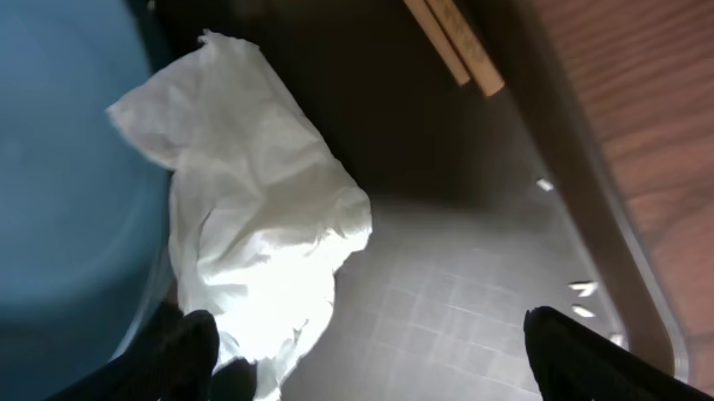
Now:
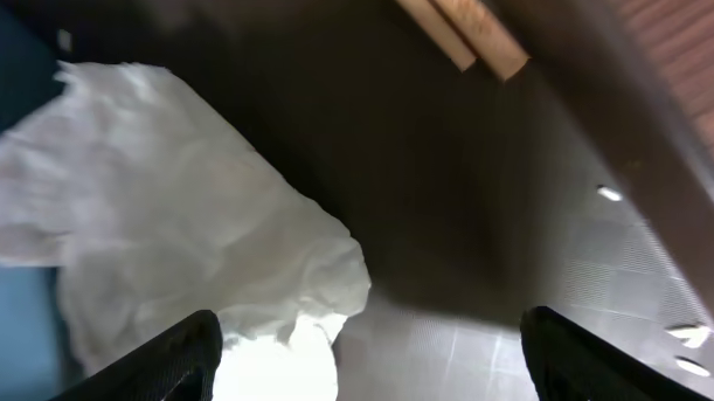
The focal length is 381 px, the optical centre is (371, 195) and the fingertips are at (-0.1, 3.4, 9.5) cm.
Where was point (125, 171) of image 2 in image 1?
[226, 112]
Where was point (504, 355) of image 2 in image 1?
[458, 296]
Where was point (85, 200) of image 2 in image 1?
[199, 127]
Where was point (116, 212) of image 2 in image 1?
[216, 138]
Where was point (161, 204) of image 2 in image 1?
[244, 140]
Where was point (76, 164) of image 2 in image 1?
[197, 101]
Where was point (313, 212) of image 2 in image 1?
[339, 169]
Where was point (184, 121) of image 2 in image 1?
[264, 85]
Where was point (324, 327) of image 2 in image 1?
[334, 256]
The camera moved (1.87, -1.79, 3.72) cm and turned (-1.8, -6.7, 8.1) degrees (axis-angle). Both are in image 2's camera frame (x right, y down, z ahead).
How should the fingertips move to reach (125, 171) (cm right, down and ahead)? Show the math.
Same point in image 1: (226, 112)
Lens distortion: small
With the camera's turn undone = (226, 112) rotated by (1.8, 6.7, -8.1) degrees = (264, 120)
Shift in x = 264 - 125 = 139 px
Pixels from centre = 264 - 371 = -107 px
Depth = (focal length * move right - pixels from centre * move ahead) / shift = (381 * 1.87 - (-107) * 3.72) / 139 = (712.47 - (-398.04)) / 139 = 1110.51 / 139 = 8.0 cm
Right of the camera = (x - centre x) * depth / focal length = (125 - 371) * 8.0 / 381 = -5.2 cm
Down from the camera = (y - centre y) * depth / focal length = (171 - 195) * 8.0 / 381 = -0.5 cm
From the fingertips = (right, down, depth) - fingertips = (-5.2, -0.5, 8.0) - (-0.1, 3.4, 9.5) = (-5.1, -3.9, -1.5) cm
Would the fingertips close on that exact spot? no
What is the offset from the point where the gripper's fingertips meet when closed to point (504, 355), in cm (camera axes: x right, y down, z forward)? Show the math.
Same point in image 1: (458, 296)
Lens distortion: small
With the camera's turn undone = (458, 296) rotated by (1.8, 6.7, -8.1) degrees = (519, 270)
Shift in y = 270 - 355 = -85 px
Pixels from centre = 270 - 195 = 75 px
Depth = (focal length * move down - pixels from centre * move ahead) / shift = (381 * (-1.79) - 75 * 3.72) / (-85) = (-681.99 - 279) / (-85) = -960.99 / (-85) = 11.3 cm
Right of the camera = (x - centre x) * depth / focal length = (504 - 371) * 11.3 / 381 = 3.9 cm
Down from the camera = (y - centre y) * depth / focal length = (355 - 195) * 11.3 / 381 = 4.7 cm
From the fingertips = (right, down, depth) - fingertips = (3.9, 4.7, 11.3) - (-0.1, 3.4, 9.5) = (4.0, 1.3, 1.8) cm
Would the fingertips close on that exact spot? no
